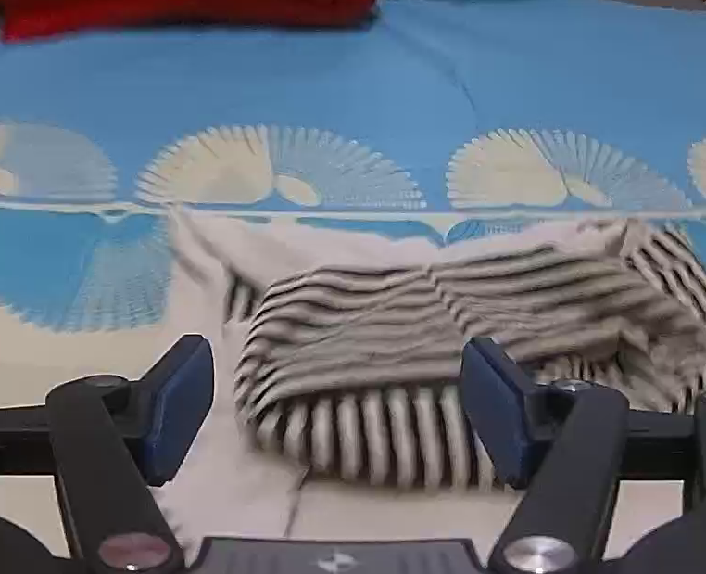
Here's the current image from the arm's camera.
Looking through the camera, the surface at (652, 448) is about 8.8 centimetres away.
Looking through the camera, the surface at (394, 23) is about 99.8 centimetres away.
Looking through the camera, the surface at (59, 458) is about 7.8 centimetres away.
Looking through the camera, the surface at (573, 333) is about 47.4 centimetres away.
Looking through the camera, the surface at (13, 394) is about 45.1 centimetres away.
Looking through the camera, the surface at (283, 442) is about 41.7 centimetres away.
